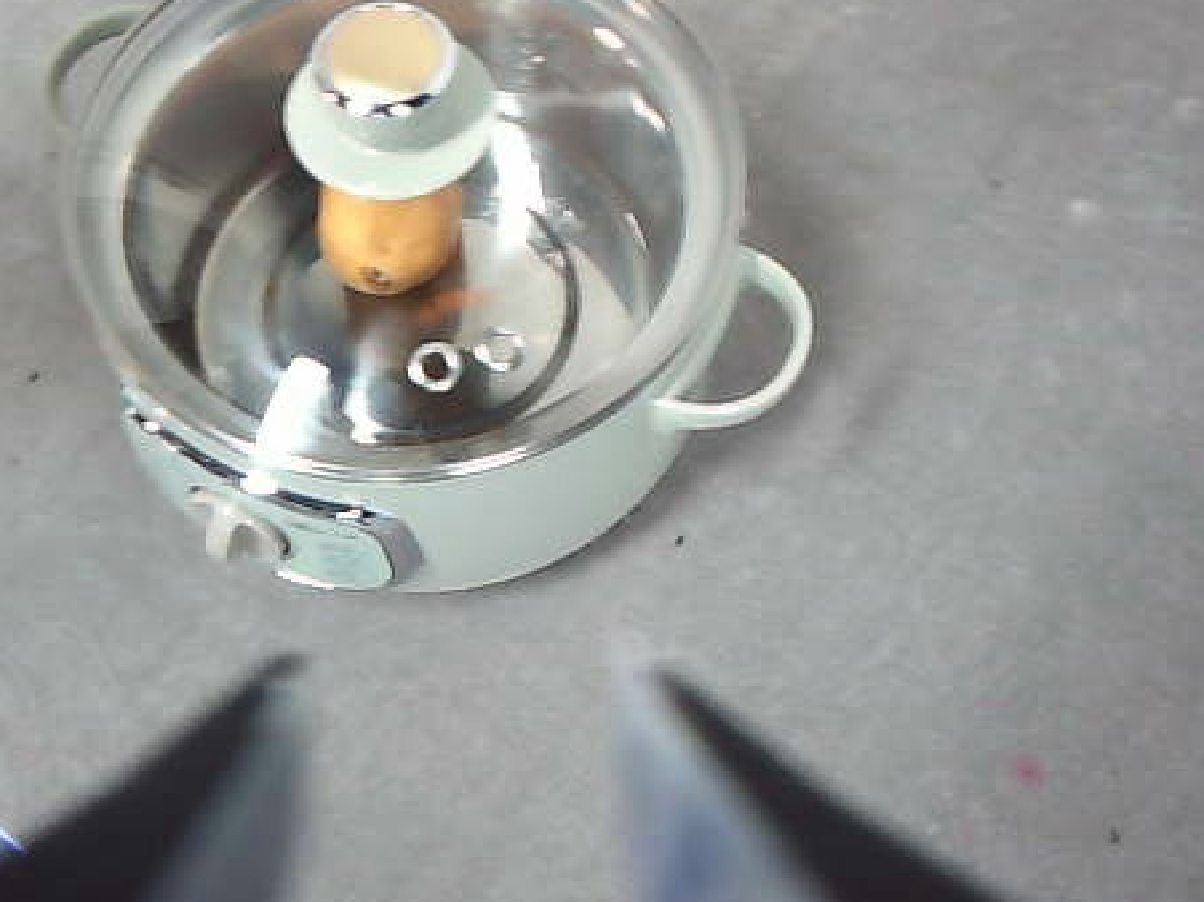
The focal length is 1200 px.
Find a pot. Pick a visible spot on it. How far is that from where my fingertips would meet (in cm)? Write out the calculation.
Where the fingertips would meet: at (481, 679), depth ≈ 13.4 cm
Pot: at (463, 516), depth ≈ 40.8 cm
Ahead = object depth − fingertip depth = 40.8 − 13.4 = 27.4 cm
Right of the fingertips ≈ -0.7 cm
Down from the fingertips ≈ -0.2 cm
Total distance = √(ahead² + right² + down²) = √(27.4² + (-0.7)² + (-0.2)²) = 27.4 cm
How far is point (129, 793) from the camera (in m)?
0.094
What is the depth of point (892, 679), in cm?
48.5
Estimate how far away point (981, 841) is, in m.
0.459
